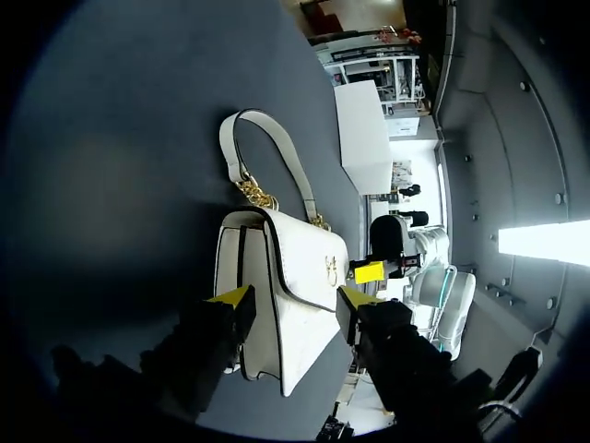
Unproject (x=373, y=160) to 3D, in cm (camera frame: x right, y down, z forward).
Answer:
(22.2, -16.8, 49.8)

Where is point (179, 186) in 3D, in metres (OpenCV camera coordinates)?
(-0.077, -0.022, 0.112)

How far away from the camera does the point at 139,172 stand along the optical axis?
8.5 cm

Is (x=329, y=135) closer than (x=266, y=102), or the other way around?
(x=266, y=102)

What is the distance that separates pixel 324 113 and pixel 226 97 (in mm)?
345

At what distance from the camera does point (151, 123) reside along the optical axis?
8.8cm

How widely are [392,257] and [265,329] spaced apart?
0.265 meters

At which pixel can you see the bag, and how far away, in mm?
(285, 315), 116 mm

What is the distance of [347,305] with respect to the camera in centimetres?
9.3

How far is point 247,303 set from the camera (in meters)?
0.096

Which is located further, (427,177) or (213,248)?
(427,177)

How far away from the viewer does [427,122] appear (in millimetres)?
3946

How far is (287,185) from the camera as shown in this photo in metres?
0.247

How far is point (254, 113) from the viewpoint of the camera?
168mm

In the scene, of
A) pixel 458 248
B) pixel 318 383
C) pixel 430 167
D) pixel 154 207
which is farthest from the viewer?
pixel 430 167

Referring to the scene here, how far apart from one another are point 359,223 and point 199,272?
811mm

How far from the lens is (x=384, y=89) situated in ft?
10.133

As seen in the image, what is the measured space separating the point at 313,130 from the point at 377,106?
326 millimetres
